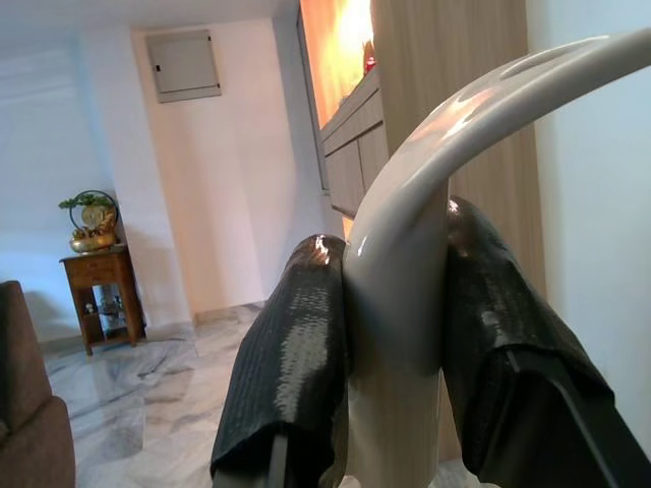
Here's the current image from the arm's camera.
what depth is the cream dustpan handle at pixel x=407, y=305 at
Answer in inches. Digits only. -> 2.9
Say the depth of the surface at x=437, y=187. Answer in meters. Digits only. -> 0.064
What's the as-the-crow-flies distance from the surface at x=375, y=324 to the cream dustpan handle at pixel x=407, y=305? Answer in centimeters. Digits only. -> 0.7
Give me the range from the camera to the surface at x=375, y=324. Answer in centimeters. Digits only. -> 7.6
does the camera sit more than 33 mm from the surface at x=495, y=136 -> Yes.
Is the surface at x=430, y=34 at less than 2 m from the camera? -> Yes.
